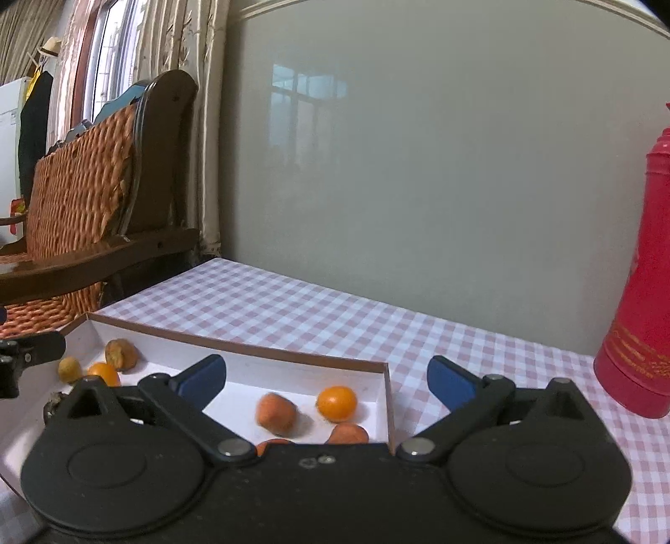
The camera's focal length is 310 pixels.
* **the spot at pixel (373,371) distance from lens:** 9.9 inches
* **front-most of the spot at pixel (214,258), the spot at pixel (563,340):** the spot at pixel (563,340)
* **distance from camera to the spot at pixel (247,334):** 14.4 inches
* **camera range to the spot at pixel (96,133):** 22.4 inches
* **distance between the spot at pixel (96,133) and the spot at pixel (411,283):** 32.5 inches
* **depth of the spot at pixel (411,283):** 19.0 inches
